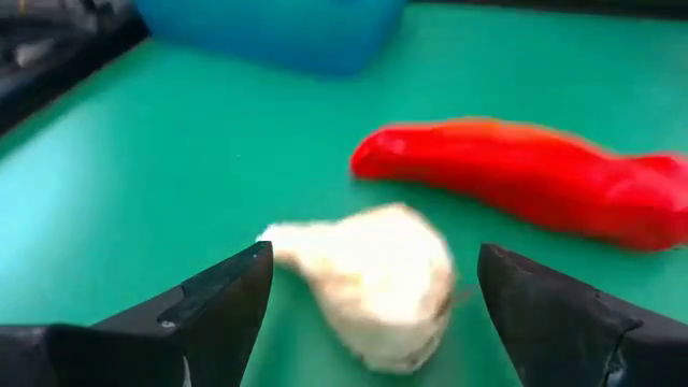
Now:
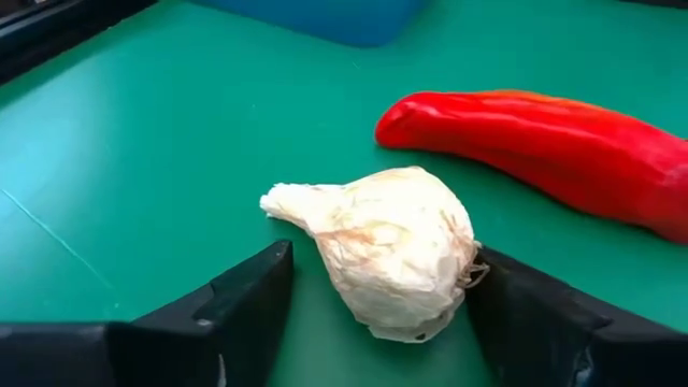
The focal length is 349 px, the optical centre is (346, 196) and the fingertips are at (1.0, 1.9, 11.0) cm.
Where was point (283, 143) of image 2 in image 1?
[265, 180]
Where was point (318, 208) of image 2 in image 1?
[310, 249]
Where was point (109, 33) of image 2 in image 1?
[92, 81]
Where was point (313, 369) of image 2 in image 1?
out of view
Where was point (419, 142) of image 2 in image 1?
[392, 175]
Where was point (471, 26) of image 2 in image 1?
[437, 50]
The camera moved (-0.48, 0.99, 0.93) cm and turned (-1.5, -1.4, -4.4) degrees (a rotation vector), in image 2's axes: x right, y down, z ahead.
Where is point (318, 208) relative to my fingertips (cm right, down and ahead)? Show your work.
Match in image 1: (310, 249)
Lens distortion: small
With the camera's turn undone = (310, 249) rotated by (1.5, 1.4, 4.4) degrees = (315, 237)
Disparity in y = 237 - 208 = 29 px
Pixels from centre = 237 - 196 = 41 px
Depth = (focal length * move down - pixels from centre * move ahead) / disparity = (349 * 0.99 - 41 * 0.93) / 29 = (345.51 - 38.13) / 29 = 307.38 / 29 = 10.6 cm
Right of the camera = (x - centre x) * depth / focal length = (318 - 346) * 10.6 / 349 = -0.9 cm
Down from the camera = (y - centre y) * depth / focal length = (208 - 196) * 10.6 / 349 = 0.4 cm
Offset = (right, down, depth) - fingertips = (-0.9, 0.4, 10.6) - (1.0, 1.9, 11.0) = (-1.9, -1.5, -0.4) cm
Between the fingers? maybe
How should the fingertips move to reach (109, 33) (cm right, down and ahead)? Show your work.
Match in image 1: (92, 81)
Lens distortion: small
With the camera's turn undone = (92, 81) rotated by (1.5, 1.4, 4.4) degrees = (112, 54)
Disparity in y = 54 - 33 = 21 px
Pixels from centre = 54 - 196 = -142 px
Depth = (focal length * move down - pixels from centre * move ahead) / disparity = (349 * 0.99 - (-142) * 0.93) / 21 = (345.51 - (-132.06)) / 21 = 477.57 / 21 = 22.7 cm
Right of the camera: about -15.7 cm
Down from the camera: about -10.8 cm
Offset = (right, down, depth) - fingertips = (-15.7, -10.8, 22.7) - (1.0, 1.9, 11.0) = (-16.7, -12.7, 11.7) cm
Between the fingers? no
